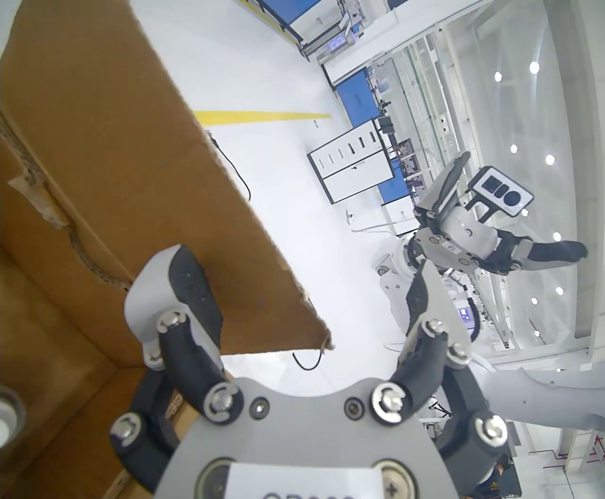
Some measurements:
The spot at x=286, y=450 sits 0.05 m from the camera.
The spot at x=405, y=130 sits 5.47 m from the camera.
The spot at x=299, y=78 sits 3.31 m from the camera.
